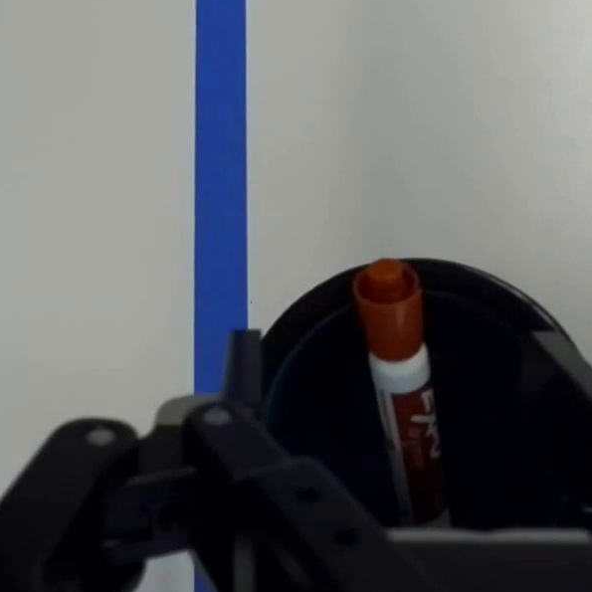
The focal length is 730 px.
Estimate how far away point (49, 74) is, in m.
0.35
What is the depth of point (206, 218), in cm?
32.6
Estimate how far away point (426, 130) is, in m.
0.31
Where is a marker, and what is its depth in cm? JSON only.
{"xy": [385, 284], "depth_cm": 19.3}
